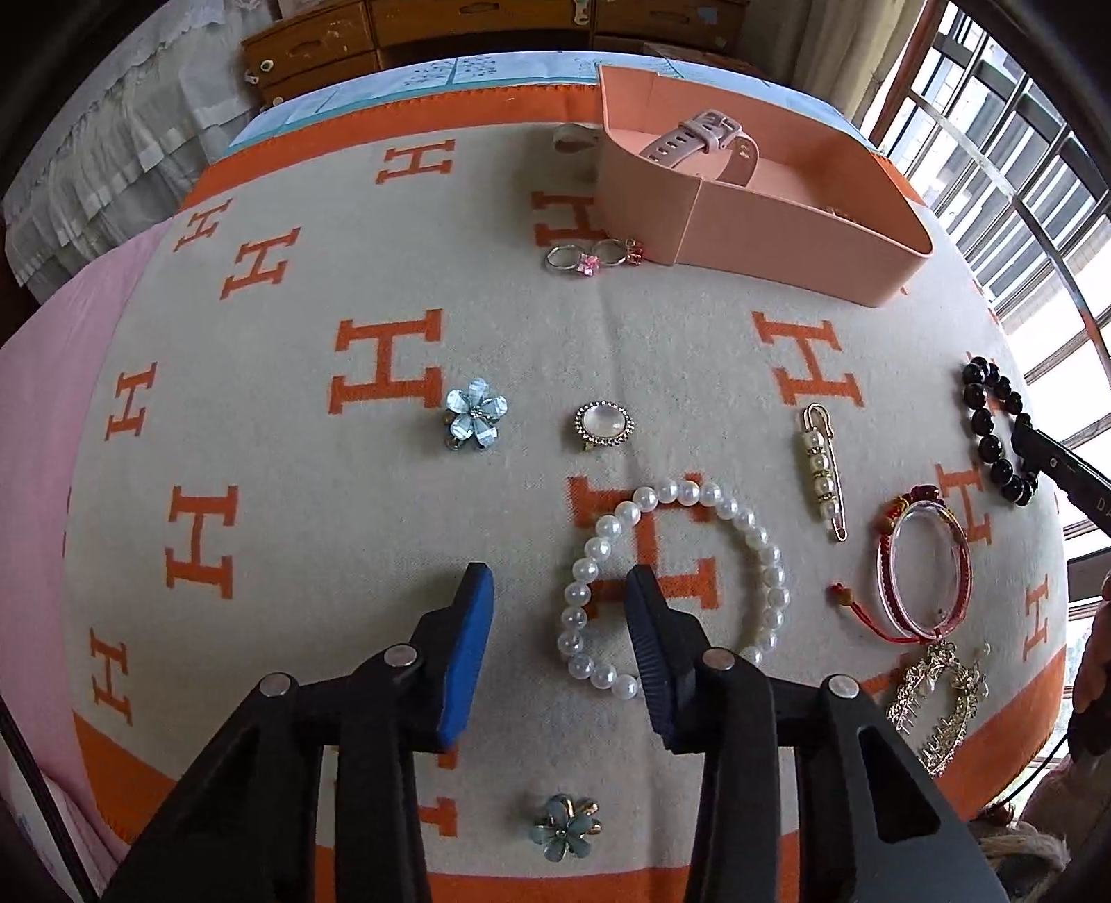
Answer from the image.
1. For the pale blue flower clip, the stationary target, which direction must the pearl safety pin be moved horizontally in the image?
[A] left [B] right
[A] left
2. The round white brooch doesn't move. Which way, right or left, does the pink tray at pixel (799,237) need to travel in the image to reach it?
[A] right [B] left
[B] left
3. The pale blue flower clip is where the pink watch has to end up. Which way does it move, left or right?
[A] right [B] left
[B] left
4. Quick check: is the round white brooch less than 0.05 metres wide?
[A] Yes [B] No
[A] Yes
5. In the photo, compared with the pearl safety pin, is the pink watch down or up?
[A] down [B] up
[B] up
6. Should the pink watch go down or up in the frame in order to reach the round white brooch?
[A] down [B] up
[A] down
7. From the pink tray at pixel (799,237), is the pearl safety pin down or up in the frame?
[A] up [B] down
[B] down
